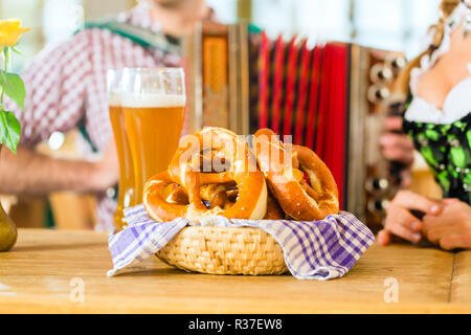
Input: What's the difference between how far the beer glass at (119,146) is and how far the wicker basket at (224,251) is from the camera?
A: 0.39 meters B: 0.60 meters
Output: A
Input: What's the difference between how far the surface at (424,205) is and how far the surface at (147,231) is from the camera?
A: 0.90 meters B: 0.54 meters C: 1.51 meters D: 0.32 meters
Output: D
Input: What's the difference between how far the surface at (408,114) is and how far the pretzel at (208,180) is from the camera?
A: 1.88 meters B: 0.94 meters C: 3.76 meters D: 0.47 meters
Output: D
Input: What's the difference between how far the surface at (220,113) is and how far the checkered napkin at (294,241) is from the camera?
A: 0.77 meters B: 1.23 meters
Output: B
